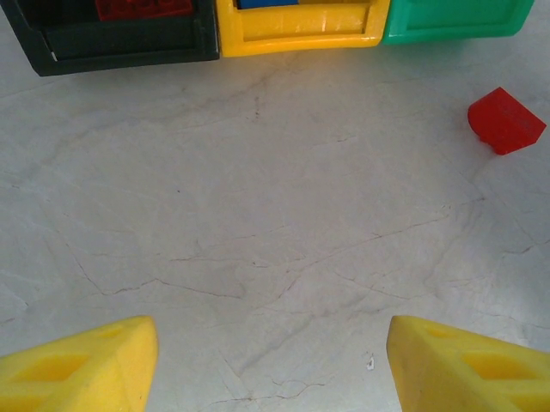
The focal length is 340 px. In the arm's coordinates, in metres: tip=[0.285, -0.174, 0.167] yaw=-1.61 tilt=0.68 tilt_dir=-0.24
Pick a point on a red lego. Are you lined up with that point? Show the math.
Red lego: pixel (499, 119)
Where the gripper would land if it went straight down: (237, 300)
Error right in the picture ≈ 0.197 m
Error up in the picture ≈ 0.134 m
Picture right, in the arm's axes = (cos(yaw), sin(yaw)) = (cos(-1.61), sin(-1.61)) = (-0.039, -0.999)
Picture up, in the arm's axes = (-sin(yaw), cos(yaw)) = (0.999, -0.039)
Move = error right * picture right + error up * picture up = 0.197 * (-0.039, -0.999) + 0.134 * (0.999, -0.039) = (0.126, -0.202) m
Target = tip + move = (0.285, -0.174) + (0.126, -0.202) = (0.411, -0.376) m
Length of the move = sqrt(0.126^2 + (-0.202)^2) = 0.238 m
Lined up (within 0.02 m)? 0.238 >= 0.02, so no
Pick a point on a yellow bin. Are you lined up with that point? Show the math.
Yellow bin: pixel (314, 23)
Where the gripper would land if it went straight down: (237, 300)
Error right in the picture ≈ 0.047 m
Error up in the picture ≈ 0.188 m
Picture right, in the arm's axes = (cos(yaw), sin(yaw)) = (cos(-1.61), sin(-1.61)) = (-0.039, -0.999)
Picture up, in the arm's axes = (-sin(yaw), cos(yaw)) = (0.999, -0.039)
Move = error right * picture right + error up * picture up = 0.047 * (-0.039, -0.999) + 0.188 * (0.999, -0.039) = (0.186, -0.054) m
Target = tip + move = (0.285, -0.174) + (0.186, -0.054) = (0.471, -0.228) m
Length of the move = sqrt(0.186^2 + (-0.054)^2) = 0.194 m
Lined up (within 0.02 m)? 0.194 >= 0.02, so no
